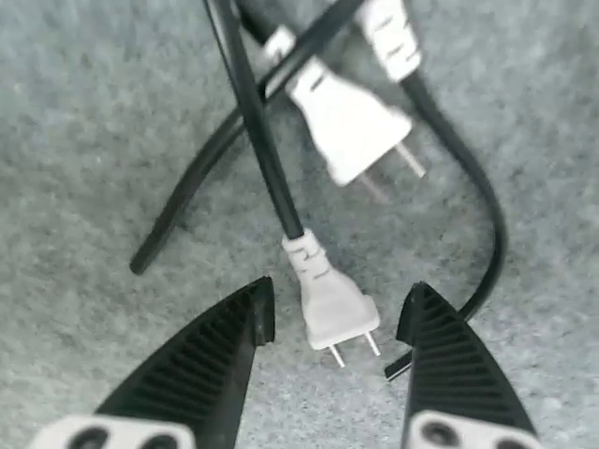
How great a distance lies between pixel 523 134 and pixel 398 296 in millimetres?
65

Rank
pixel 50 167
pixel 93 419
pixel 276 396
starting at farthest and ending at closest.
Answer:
pixel 276 396 → pixel 50 167 → pixel 93 419

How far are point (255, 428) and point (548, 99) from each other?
157 millimetres

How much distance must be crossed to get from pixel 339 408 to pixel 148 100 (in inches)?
5.20

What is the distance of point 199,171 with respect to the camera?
0.120 m

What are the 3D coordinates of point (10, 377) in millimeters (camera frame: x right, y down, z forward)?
(-109, 56, 153)

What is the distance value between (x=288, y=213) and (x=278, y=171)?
13 millimetres

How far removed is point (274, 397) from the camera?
16.4cm

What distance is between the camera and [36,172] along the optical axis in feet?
0.397

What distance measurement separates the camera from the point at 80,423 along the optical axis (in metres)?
0.072

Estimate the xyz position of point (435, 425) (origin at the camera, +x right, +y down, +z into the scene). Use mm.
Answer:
(22, 35, 75)

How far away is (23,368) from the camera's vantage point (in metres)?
0.152

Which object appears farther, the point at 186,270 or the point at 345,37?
the point at 186,270

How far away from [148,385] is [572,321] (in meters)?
0.148

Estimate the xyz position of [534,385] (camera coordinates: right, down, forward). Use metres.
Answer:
(0.091, 0.065, 0.170)

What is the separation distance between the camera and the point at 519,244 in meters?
0.141

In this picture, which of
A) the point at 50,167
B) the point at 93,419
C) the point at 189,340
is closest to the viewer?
the point at 93,419

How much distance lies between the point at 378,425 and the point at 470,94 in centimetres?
13.2

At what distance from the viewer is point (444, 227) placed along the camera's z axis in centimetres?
13.7

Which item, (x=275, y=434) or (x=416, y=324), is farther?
(x=275, y=434)

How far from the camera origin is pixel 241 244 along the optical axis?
0.135 m

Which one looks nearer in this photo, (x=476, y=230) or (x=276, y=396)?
(x=476, y=230)

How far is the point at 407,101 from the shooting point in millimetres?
118
